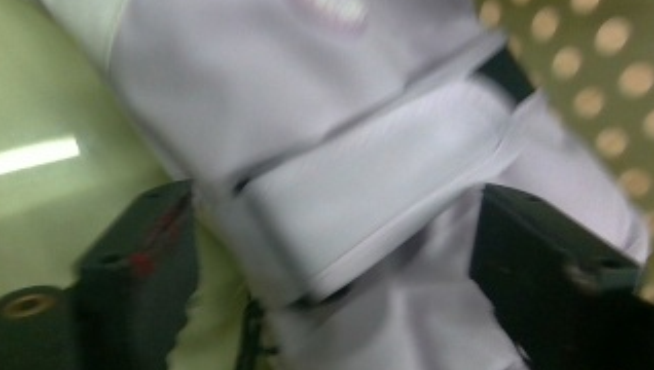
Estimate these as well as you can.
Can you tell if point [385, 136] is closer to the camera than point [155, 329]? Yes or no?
No
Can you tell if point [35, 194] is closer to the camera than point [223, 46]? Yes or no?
No
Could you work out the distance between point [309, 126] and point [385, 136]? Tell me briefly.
Looks like 17 millimetres.
